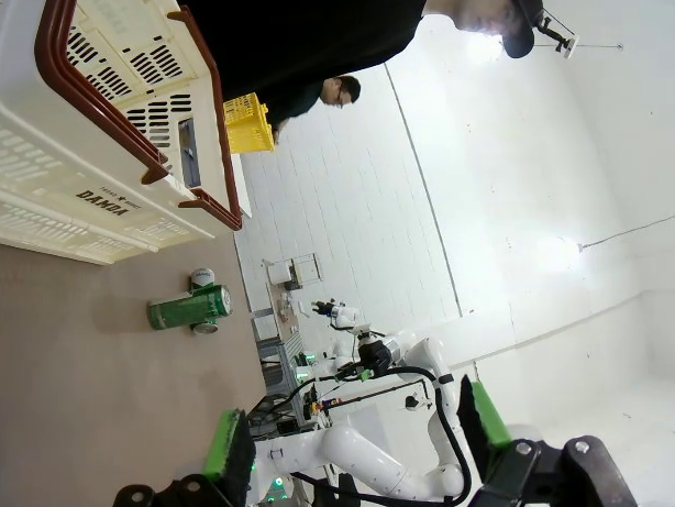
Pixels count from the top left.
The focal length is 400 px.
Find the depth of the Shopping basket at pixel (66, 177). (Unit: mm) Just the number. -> 222
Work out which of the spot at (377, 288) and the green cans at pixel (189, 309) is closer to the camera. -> green cans at pixel (189, 309)
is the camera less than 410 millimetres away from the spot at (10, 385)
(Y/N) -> Y
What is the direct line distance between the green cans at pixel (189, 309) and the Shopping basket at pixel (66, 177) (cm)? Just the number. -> 38.6
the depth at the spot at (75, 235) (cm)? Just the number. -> 33.9
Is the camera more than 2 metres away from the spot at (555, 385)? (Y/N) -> Y
